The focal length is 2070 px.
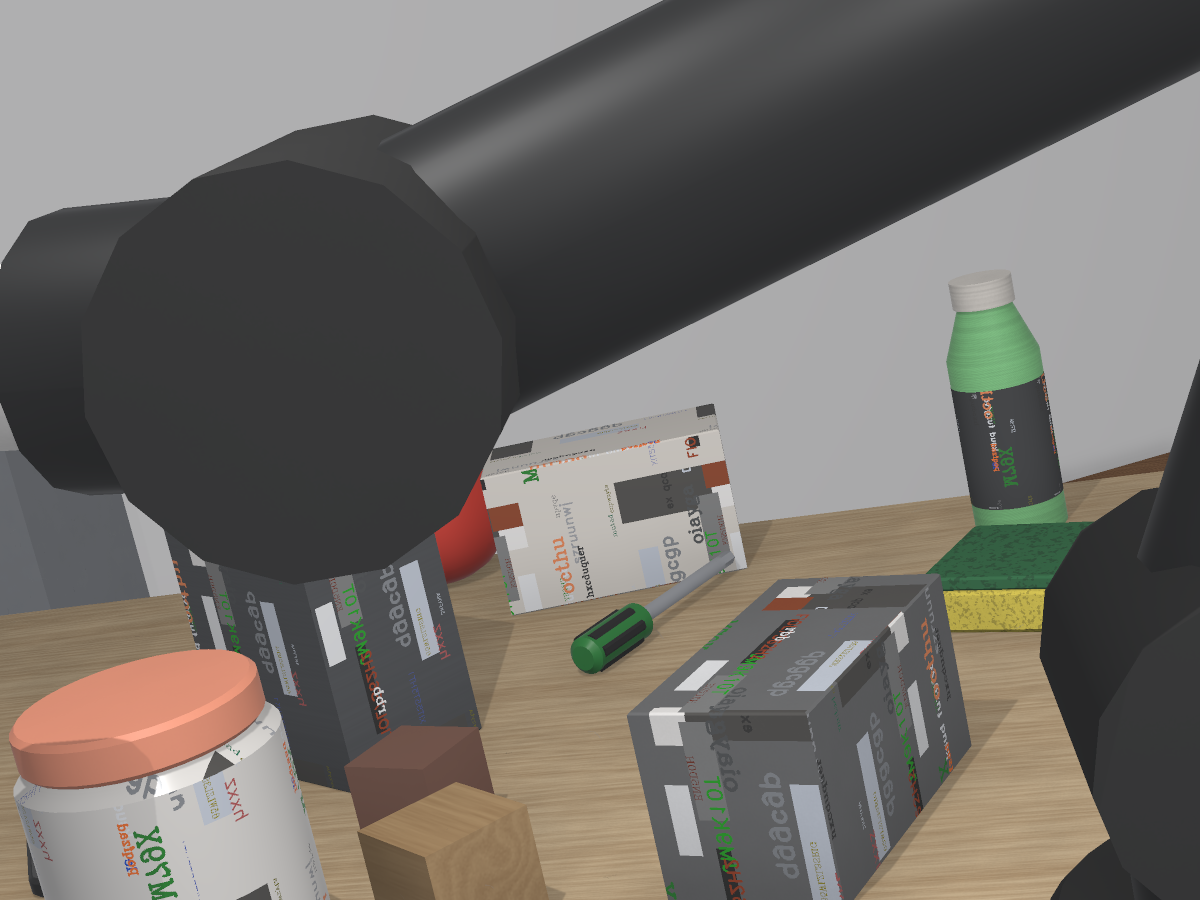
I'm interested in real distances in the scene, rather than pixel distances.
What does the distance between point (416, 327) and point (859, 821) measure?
319 mm

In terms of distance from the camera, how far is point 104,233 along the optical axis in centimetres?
47.3

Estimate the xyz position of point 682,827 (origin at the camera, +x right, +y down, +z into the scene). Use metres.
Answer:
(0.028, 0.126, 0.690)

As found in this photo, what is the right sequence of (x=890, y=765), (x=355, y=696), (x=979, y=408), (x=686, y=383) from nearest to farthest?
(x=890, y=765) < (x=355, y=696) < (x=979, y=408) < (x=686, y=383)

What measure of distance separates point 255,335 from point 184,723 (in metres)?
0.237

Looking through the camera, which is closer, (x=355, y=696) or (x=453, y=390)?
(x=453, y=390)

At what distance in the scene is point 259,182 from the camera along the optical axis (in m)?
0.423

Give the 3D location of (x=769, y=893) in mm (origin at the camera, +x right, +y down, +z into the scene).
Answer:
(56, 146, 682)

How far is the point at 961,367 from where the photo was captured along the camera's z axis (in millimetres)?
986

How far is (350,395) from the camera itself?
0.433 meters

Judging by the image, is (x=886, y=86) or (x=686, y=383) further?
(x=686, y=383)

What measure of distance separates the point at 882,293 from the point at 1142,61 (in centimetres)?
336.8

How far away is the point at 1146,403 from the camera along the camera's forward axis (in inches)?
156.38

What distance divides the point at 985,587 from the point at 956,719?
4.98 inches

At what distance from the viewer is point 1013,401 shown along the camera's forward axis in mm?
982

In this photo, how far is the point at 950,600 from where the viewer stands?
887 millimetres

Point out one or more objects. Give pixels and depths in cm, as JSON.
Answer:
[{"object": "jar", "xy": [164, 786], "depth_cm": 63.2}]

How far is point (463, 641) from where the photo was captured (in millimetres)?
1028
